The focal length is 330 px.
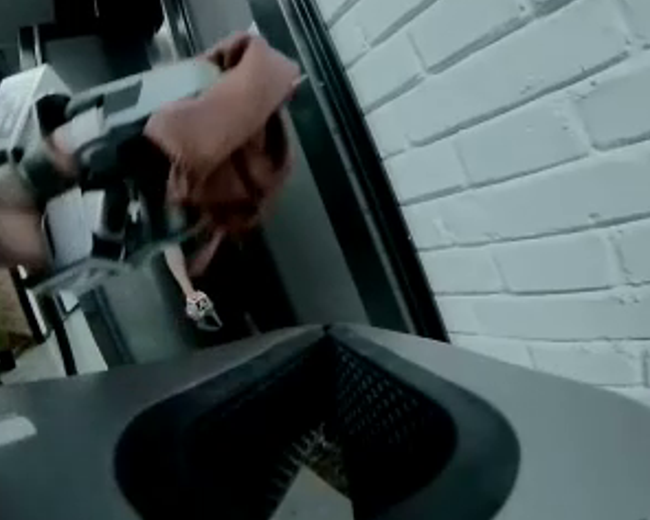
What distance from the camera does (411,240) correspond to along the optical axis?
41.6 cm

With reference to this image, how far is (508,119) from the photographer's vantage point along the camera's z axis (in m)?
0.258

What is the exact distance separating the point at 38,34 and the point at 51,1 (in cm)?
72.5

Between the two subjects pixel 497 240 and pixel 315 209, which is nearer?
pixel 497 240

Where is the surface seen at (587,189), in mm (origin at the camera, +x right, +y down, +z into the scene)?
(226, -47, 236)

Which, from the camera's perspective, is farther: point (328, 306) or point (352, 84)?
point (328, 306)

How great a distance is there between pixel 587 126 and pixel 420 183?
190 millimetres

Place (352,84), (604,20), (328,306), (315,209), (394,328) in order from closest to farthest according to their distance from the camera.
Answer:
(604,20) → (352,84) → (394,328) → (315,209) → (328,306)

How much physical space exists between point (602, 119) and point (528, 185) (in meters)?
0.090

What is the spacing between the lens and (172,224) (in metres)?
0.203

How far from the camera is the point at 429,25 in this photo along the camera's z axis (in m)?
0.264

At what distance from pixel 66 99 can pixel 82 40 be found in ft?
8.011

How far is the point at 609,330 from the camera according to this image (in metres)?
0.274

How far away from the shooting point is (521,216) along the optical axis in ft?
0.969

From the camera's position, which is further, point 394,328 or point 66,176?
point 394,328

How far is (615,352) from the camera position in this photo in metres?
0.277

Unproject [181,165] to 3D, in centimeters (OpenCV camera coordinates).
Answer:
(-7.9, -4.8, 16.8)

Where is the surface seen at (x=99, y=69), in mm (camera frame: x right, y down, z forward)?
(-1523, -1162, 1694)

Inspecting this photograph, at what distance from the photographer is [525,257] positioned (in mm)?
311

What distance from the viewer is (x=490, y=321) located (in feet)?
1.258

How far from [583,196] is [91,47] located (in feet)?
8.681

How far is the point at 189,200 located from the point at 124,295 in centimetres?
177.5

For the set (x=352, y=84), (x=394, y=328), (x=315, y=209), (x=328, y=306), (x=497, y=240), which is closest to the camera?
(x=497, y=240)
